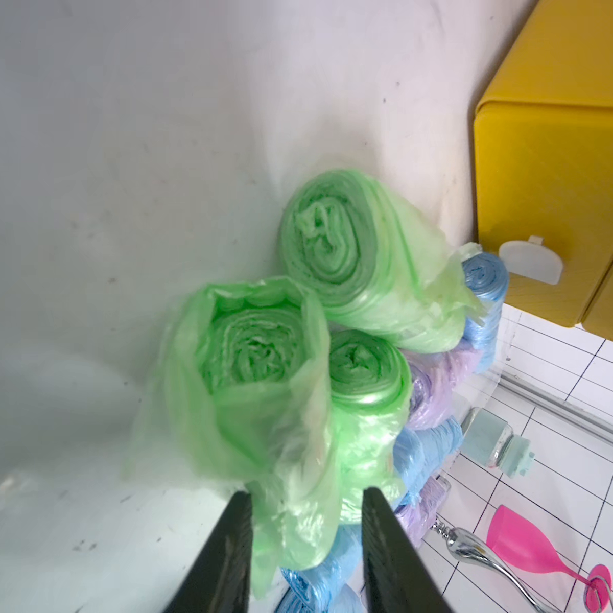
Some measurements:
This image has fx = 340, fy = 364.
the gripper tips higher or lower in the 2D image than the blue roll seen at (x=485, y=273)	lower
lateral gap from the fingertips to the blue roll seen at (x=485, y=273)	right by 5 inches
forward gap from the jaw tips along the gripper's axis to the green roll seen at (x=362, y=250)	1 inch
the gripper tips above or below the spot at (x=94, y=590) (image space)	above
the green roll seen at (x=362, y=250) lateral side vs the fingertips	right
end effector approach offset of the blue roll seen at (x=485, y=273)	6 inches
